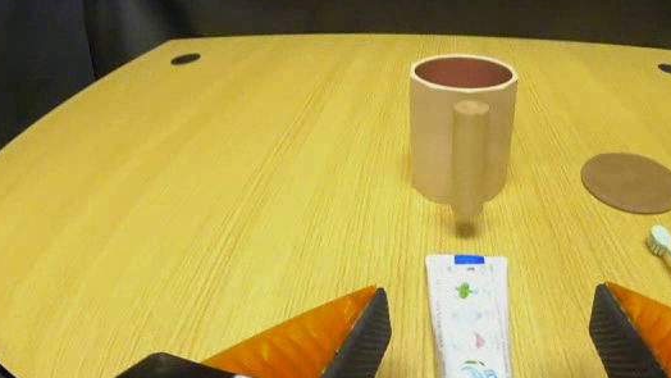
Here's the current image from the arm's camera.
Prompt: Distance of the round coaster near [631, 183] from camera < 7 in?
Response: No

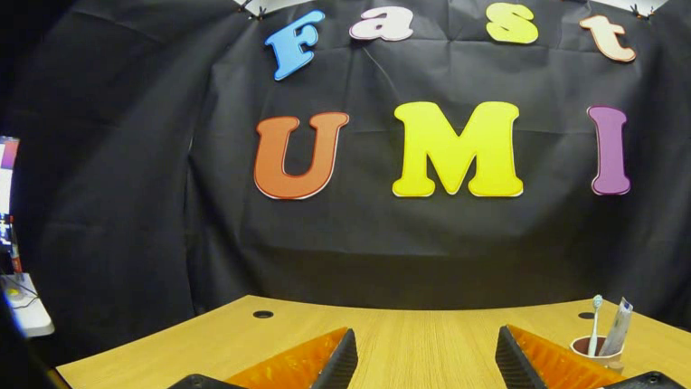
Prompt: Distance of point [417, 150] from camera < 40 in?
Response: Yes

